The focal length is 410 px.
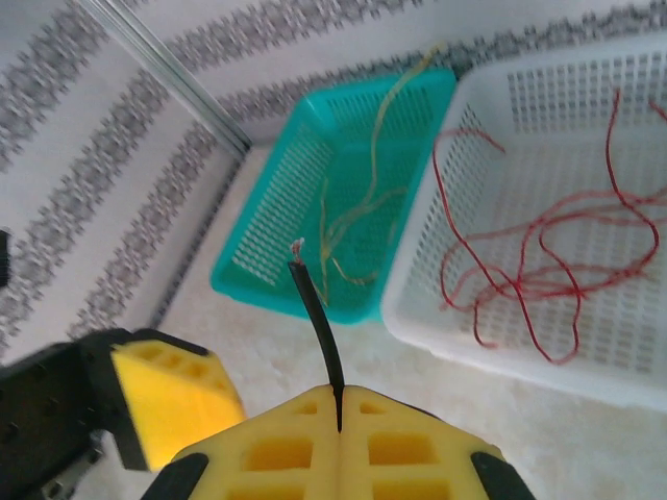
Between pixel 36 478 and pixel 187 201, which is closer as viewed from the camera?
pixel 36 478

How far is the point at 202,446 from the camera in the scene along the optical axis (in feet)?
0.217

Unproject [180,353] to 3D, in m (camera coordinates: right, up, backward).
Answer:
(-0.068, -0.044, -0.181)

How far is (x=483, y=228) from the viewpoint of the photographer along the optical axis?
489mm

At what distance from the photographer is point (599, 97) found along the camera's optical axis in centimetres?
44.4

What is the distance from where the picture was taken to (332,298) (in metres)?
0.558

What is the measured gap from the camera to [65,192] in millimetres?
654

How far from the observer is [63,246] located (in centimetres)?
65.8

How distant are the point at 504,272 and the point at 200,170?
25.47 inches

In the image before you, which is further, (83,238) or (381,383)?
(83,238)

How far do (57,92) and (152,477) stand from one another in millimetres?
597

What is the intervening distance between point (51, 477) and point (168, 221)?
0.692 metres

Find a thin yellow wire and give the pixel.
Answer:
[361, 209]

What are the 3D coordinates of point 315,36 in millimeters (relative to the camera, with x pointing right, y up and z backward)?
(-27, 322, -603)

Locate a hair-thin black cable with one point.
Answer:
(319, 323)

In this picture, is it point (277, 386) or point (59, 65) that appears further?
point (59, 65)

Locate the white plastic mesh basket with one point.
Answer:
(501, 126)

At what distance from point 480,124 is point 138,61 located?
1.983ft

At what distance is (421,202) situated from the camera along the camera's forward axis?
434 millimetres

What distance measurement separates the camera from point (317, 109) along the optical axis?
650 mm
